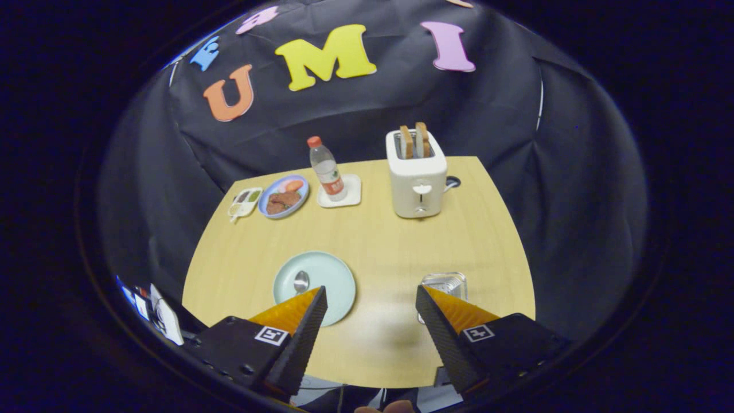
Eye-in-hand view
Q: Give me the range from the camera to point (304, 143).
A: around 71.7 cm
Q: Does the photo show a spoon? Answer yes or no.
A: yes
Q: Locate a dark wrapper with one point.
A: no dark wrapper in this image
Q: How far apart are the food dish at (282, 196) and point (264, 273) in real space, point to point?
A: around 29.6 cm
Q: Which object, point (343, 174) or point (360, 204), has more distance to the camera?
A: point (343, 174)
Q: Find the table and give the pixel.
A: (373, 229)
